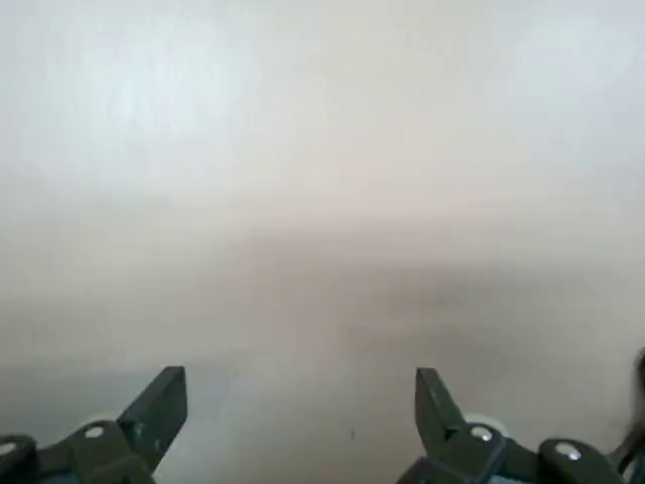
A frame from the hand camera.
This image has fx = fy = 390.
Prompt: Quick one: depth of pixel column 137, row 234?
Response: Somewhere near 23.7 cm.

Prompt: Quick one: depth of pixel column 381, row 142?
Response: Somewhere near 23.8 cm.

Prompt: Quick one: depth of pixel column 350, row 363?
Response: Somewhere near 26.5 cm.

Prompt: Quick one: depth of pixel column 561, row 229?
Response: Somewhere near 25.8 cm.

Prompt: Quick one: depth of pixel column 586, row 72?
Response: Somewhere near 24.0 cm.

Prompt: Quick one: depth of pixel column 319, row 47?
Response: Somewhere near 22.5 cm.

